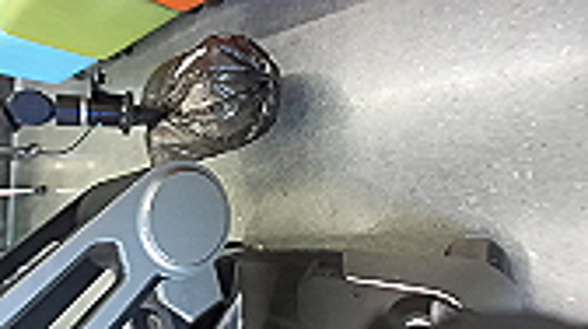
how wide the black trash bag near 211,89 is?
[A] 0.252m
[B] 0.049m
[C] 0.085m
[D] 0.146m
A
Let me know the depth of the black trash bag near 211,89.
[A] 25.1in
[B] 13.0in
A
